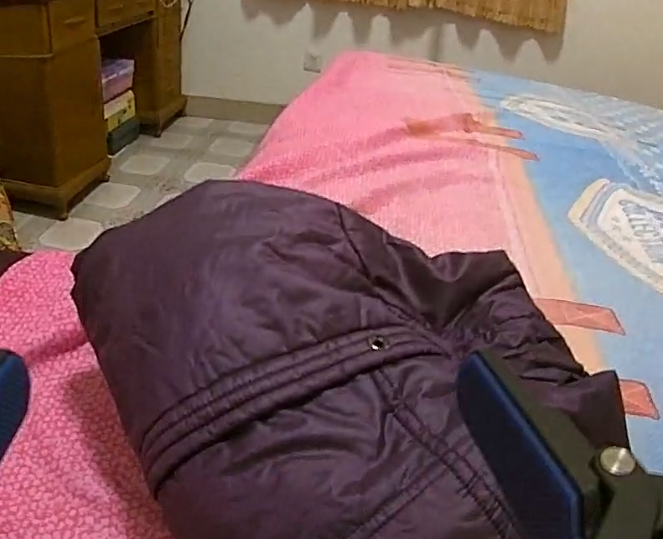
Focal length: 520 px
| depth difference (the point at 585,76 farther than the bed at pixel 388,155) | 1.31 m. |
| nearer to lens (the point at 178,62 / the point at 130,535) | The point at 130,535. |
| farther from viewpoint the point at 336,19 vs the point at 25,85 | The point at 336,19. |
| the point at 335,23 camera range | 2.04 m. |
| the point at 130,535 ↔ the bed at pixel 388,155 distance | 0.58 m. |
